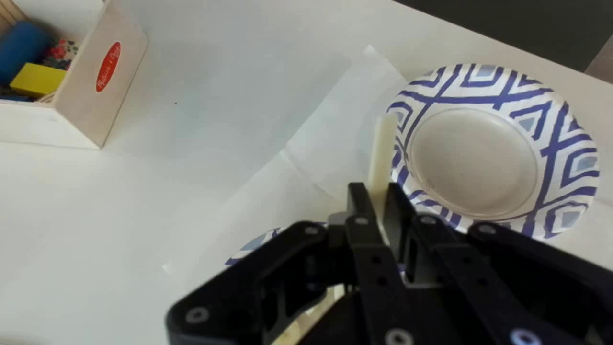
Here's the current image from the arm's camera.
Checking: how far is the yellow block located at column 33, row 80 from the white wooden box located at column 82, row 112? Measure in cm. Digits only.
8.4
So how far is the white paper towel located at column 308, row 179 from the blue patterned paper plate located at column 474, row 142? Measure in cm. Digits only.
14.5
